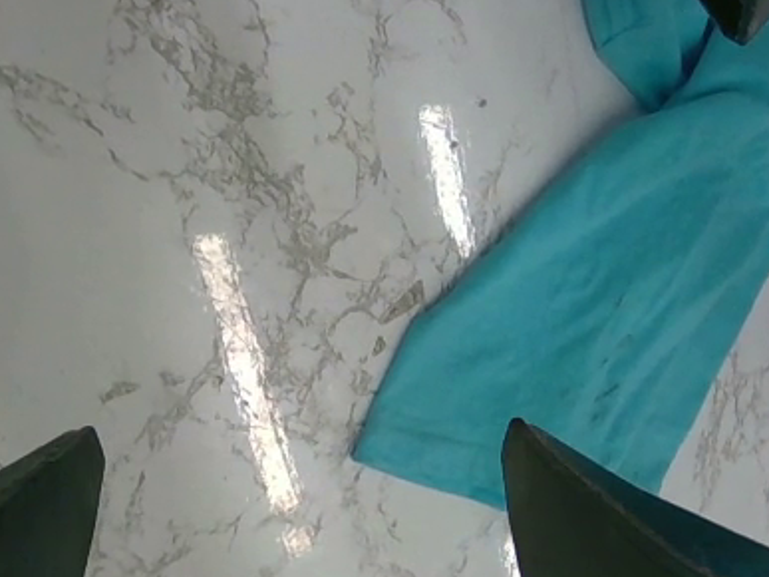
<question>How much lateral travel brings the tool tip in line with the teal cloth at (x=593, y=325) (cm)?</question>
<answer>right: 14.4</answer>
